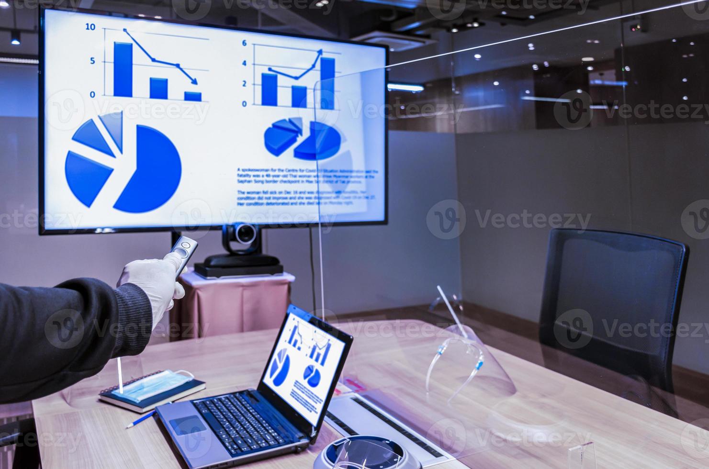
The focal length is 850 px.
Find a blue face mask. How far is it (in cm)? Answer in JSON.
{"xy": [153, 385], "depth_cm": 179.1}
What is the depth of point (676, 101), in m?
1.255
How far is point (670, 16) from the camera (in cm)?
124.6
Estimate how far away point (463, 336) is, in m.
1.702
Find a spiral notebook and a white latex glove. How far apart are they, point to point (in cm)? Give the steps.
Spiral notebook: pixel (152, 399), depth ≈ 171.5 cm
White latex glove: pixel (156, 282), depth ≈ 151.5 cm
Offset across the image ≈ 25.4 cm
Depth offset = 171.5 − 151.5 = 20.0 cm
Total distance = √(offset across the image² + depth offset²) = √(25.4² + 20.0²) = 32.3 cm
